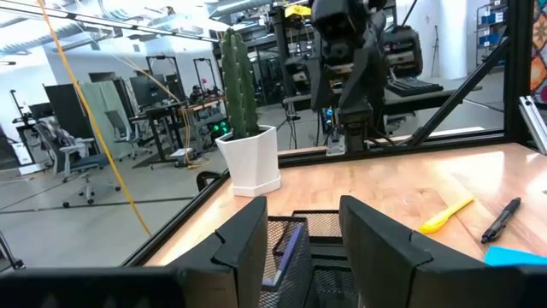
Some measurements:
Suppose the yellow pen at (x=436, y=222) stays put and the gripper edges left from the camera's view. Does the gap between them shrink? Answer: no
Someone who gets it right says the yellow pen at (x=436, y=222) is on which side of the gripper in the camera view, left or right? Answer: right
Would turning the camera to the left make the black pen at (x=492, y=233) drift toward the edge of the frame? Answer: yes
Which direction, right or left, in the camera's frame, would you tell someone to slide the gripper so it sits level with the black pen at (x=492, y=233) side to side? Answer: right
